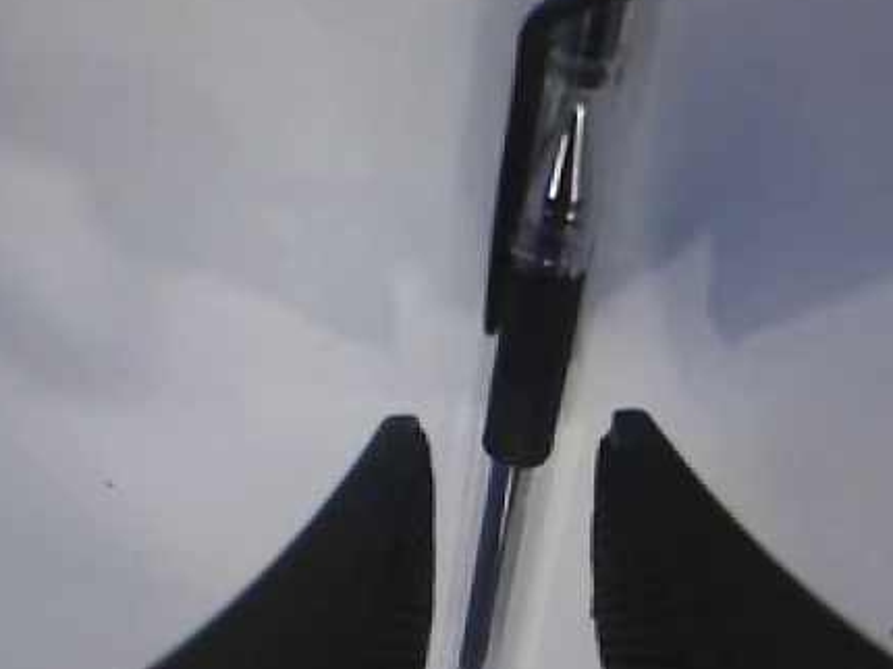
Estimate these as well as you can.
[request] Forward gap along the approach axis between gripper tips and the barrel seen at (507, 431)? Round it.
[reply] Looking down the gripper's axis, the fingertips are behind the barrel seen at (507, 431) by 2 cm.
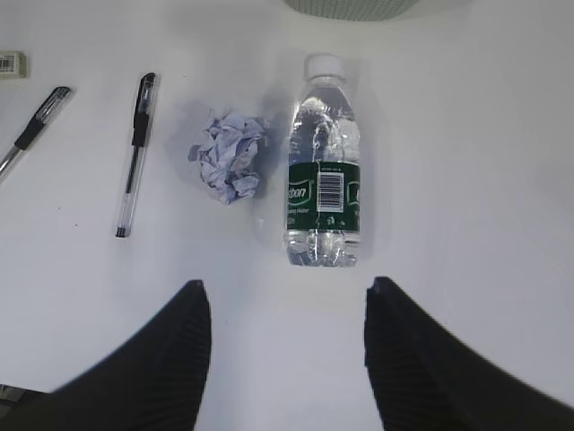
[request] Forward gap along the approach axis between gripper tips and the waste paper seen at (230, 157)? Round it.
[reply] Looking down the gripper's axis, the fingertips are behind the waste paper seen at (230, 157) by 23 cm.
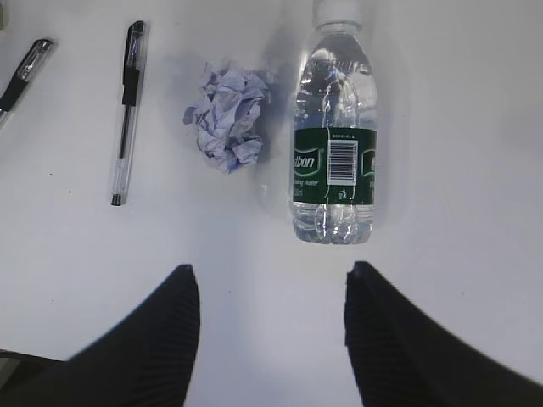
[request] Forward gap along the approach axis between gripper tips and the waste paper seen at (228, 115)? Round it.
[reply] Looking down the gripper's axis, the fingertips are behind the waste paper seen at (228, 115) by 19 cm.
